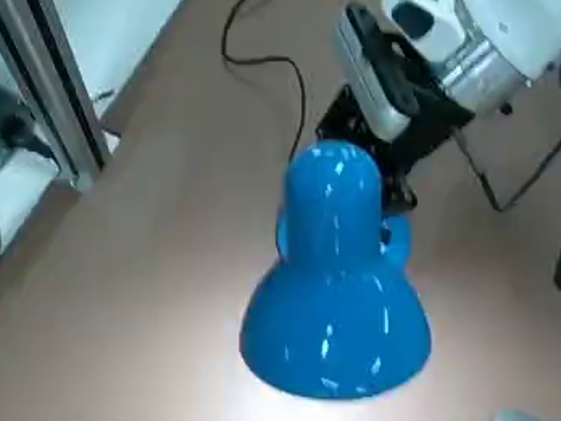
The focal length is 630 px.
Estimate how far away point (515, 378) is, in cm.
61.4
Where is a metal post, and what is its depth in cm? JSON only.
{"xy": [13, 5], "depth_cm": 43.0}
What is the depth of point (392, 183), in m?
0.53
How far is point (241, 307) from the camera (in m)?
0.62
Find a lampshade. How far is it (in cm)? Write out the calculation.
Position in the image: (334, 278)
Edges: (284, 180), (354, 400)
Size in the image = √((354 - 284)² + (400 - 180)²) = 231 px
Physical size ≈ 12.1 cm
Depth = focal length · physical size / size in the image = 630 · 12.1 / 231 = 33.0 cm
